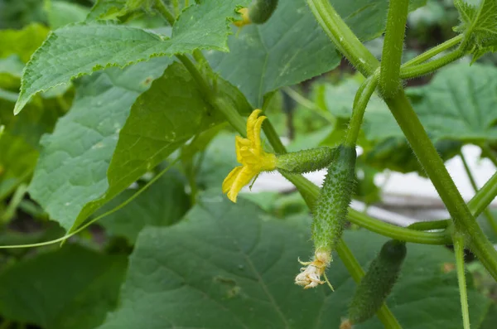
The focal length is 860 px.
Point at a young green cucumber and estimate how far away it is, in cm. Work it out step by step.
Position in the image: (330, 215)
Endpoints: (308, 287), (348, 147)
Apparent span = √((348 − 308)² + (287 − 147)²) = 146 px
True span ≈ 6.7 cm
Depth = focal length × true span / apparent span = 860 × 6.7 / 146 = 39.5 cm
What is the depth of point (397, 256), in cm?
44.9
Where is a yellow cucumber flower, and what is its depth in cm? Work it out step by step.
Position in the image: (248, 157)
Endpoints: (234, 201), (262, 111)
Apparent span = √((262 − 234)² + (201 − 111)²) = 94 px
True span ≈ 4.3 cm
Depth = focal length × true span / apparent span = 860 × 4.3 / 94 = 39.3 cm
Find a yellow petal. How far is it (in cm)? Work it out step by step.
Position in the image: (240, 182)
Endpoints: (229, 199), (249, 167)
Apparent span = √((249 − 229)² + (199 − 167)²) = 38 px
True span ≈ 1.7 cm
Depth = focal length × true span / apparent span = 860 × 1.7 / 38 = 38.5 cm
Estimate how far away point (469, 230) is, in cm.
42.2
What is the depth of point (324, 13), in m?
0.433
